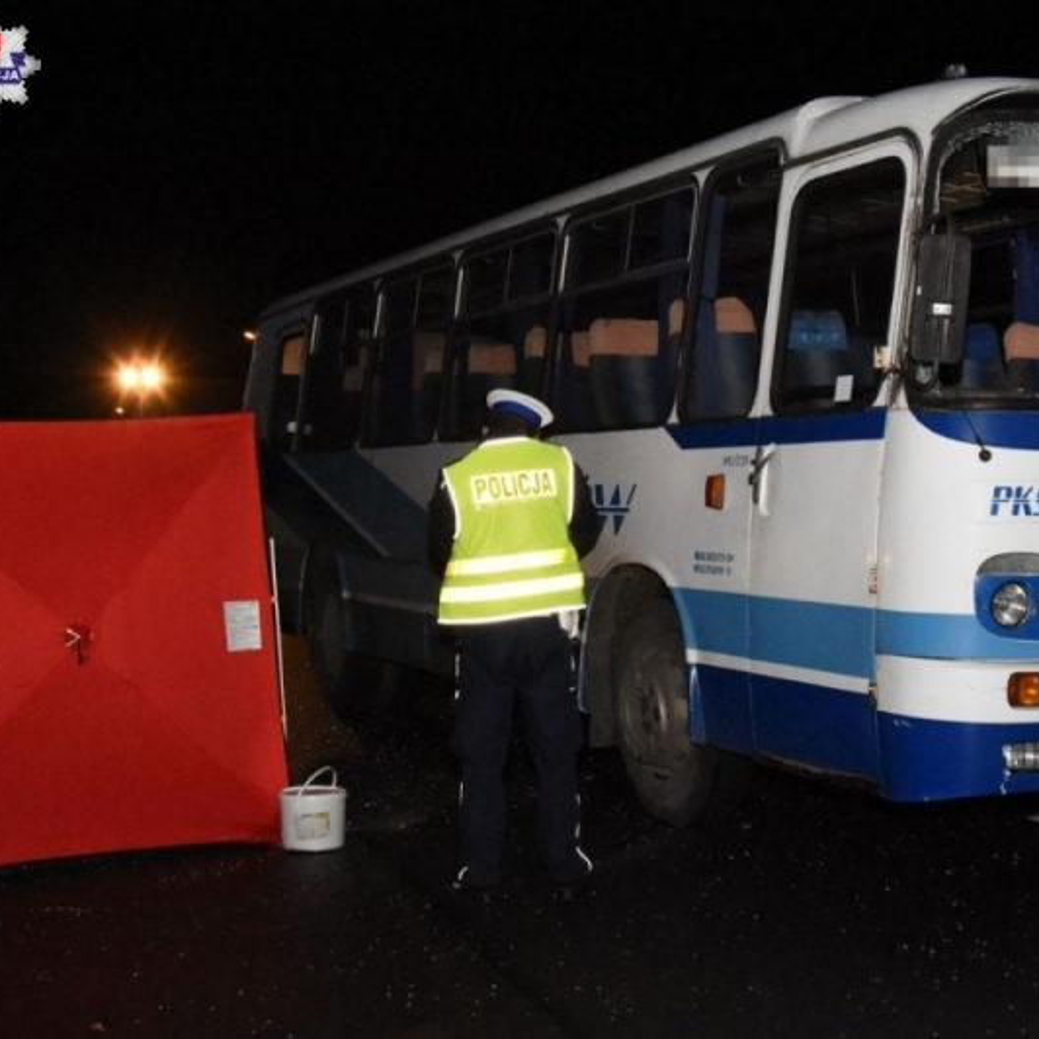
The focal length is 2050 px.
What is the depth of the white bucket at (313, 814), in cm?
864.8
